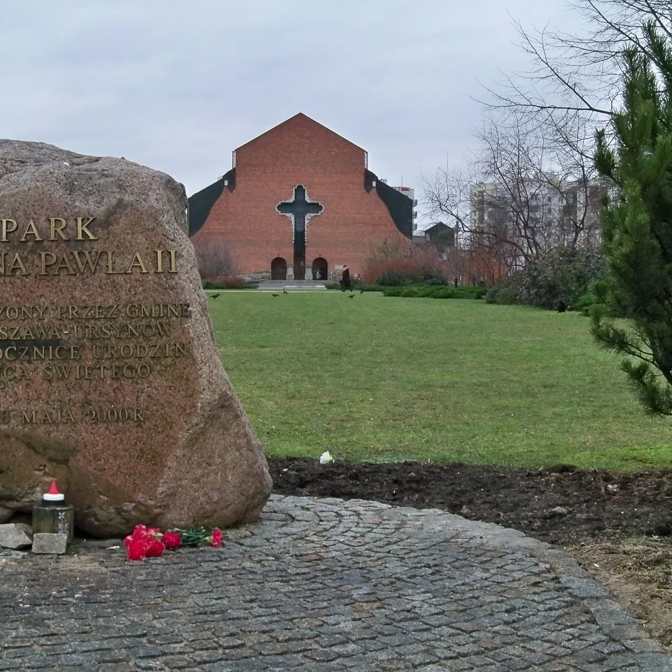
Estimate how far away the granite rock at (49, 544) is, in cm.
566.4
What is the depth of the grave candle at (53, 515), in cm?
576.2
